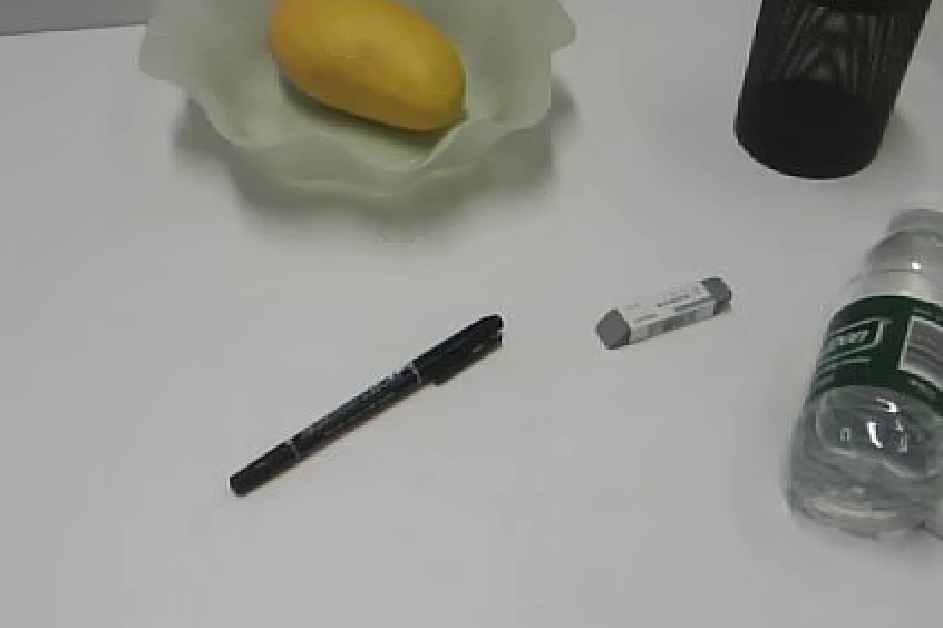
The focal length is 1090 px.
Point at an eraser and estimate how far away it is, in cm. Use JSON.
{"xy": [701, 301], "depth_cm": 50.8}
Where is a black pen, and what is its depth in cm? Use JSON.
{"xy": [478, 337], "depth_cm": 48.9}
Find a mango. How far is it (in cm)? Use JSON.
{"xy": [353, 47], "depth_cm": 55.3}
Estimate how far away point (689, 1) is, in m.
0.688
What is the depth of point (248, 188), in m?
0.560
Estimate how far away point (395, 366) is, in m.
0.488
